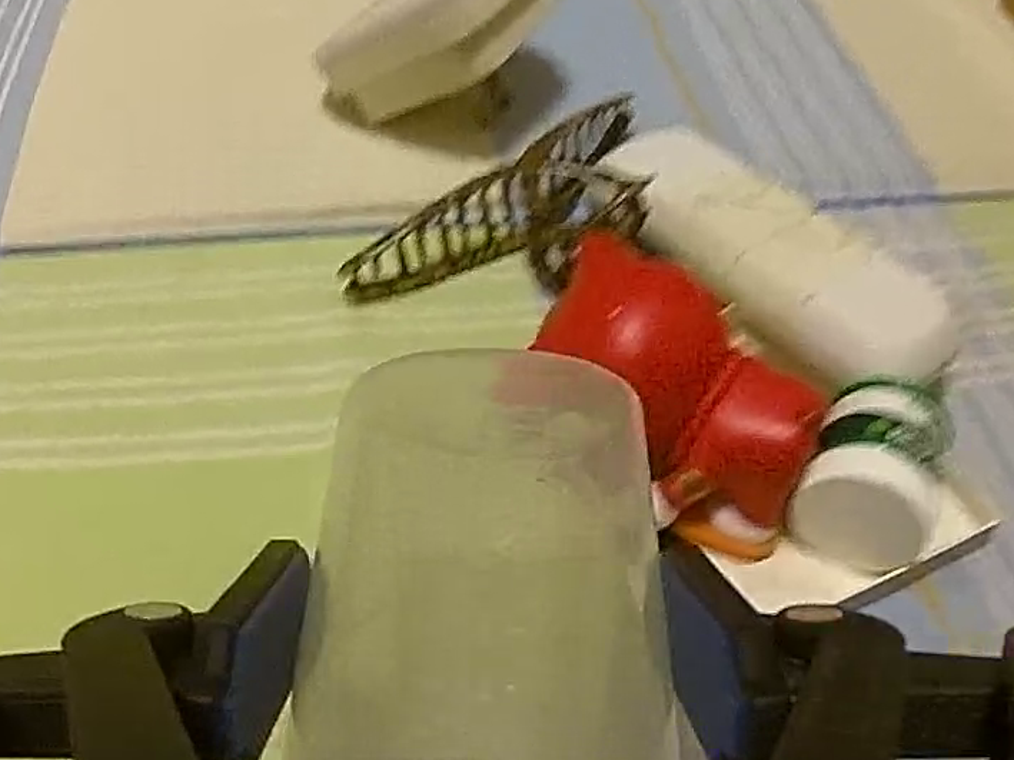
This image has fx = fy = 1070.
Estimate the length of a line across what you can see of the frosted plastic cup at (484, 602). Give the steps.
Physical span ≈ 4.4 cm
Opposite edges: (309, 602), (661, 602)
Span in pixels = 661 − 309 = 352 px
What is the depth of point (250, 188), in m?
0.302
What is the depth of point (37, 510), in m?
0.222
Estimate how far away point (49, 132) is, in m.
0.313
